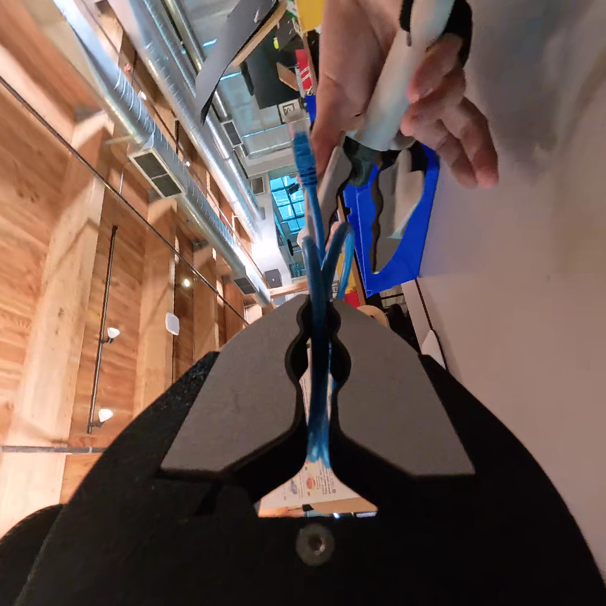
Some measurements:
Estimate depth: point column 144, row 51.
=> Maybe 498.6 centimetres.
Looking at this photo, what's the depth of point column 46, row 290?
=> About 289.8 centimetres.
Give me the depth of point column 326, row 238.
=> About 23.9 centimetres from the camera.
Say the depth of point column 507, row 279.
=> Point column 507, row 279 sits about 27.1 centimetres away.
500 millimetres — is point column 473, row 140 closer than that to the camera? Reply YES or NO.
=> YES
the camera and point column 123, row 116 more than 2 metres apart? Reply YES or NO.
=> YES
